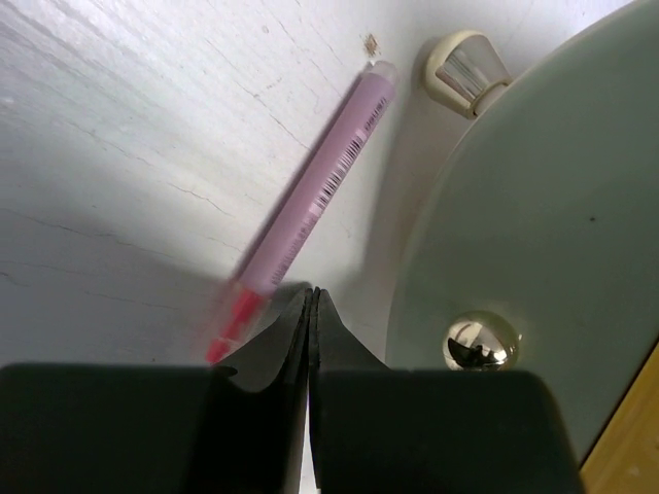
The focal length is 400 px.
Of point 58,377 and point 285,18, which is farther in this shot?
point 285,18

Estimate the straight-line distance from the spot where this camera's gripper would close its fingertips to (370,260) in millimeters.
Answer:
34

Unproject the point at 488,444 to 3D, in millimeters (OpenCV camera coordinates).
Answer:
(12, 14, 30)

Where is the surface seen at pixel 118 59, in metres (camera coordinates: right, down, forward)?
(-0.041, -0.038, 0.078)

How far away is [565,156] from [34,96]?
0.389 ft

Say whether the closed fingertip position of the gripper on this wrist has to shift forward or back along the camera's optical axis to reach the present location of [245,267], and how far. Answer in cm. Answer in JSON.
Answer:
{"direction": "back", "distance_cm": 2.6}

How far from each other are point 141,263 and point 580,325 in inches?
4.52

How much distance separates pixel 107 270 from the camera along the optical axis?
0.306 feet

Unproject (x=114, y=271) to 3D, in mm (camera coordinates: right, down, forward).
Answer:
(-51, 4, 95)

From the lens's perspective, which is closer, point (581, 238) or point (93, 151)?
point (93, 151)

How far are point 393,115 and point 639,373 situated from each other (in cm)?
10.5

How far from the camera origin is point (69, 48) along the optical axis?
2.84 inches

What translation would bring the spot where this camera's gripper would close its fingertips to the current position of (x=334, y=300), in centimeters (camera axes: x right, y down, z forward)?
(0.8, 0.2, 1.4)

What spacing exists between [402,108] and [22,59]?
0.365 ft

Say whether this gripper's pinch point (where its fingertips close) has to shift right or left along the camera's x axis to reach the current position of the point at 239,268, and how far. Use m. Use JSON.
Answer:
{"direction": "left", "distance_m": 0.021}

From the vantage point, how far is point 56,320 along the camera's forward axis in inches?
3.53

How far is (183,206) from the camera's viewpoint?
10.1 cm

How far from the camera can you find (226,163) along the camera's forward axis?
0.10 meters

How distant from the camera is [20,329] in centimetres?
8.5

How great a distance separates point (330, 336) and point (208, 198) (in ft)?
0.15

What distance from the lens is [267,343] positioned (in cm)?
9.4

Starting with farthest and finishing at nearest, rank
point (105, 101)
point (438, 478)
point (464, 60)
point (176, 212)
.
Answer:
point (464, 60)
point (176, 212)
point (105, 101)
point (438, 478)

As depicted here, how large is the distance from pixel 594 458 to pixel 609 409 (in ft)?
0.05

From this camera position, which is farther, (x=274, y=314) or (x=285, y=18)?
(x=274, y=314)

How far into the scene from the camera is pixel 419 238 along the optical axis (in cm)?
13.8

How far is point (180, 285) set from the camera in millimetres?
109

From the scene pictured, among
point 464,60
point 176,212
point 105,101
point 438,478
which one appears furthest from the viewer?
point 464,60
